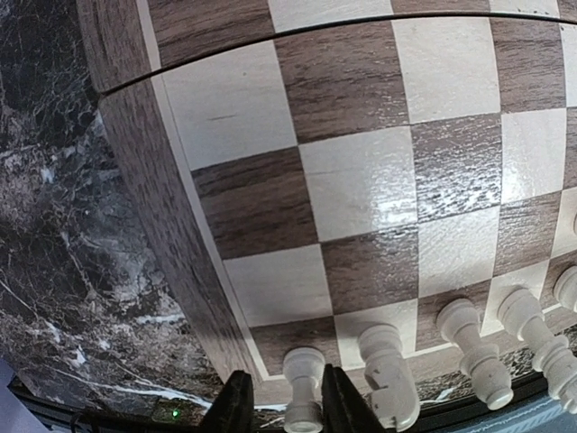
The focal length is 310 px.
Q1. Give me the depth of the pawn at <304, 380>. Answer in a sentence.
A1. Looking through the camera, the pawn at <304, 380> is about 98 mm away.

Q2. Check: the board at <352, 185> nearer than 200 mm to camera? Yes or no?
A2. Yes

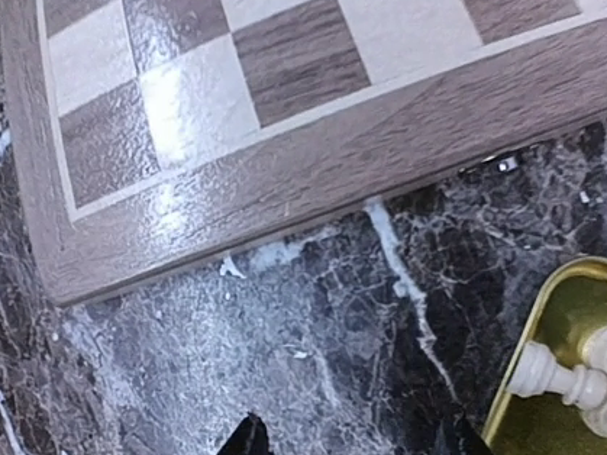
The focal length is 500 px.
Q3. Give me the depth of pixel <262, 16>. Answer in a sentence.
A3. Looking through the camera, pixel <262, 16> is about 126 mm away.

Q4. Check: pixel <118, 249> nearer than 96 mm to camera? Yes or no?
A4. No

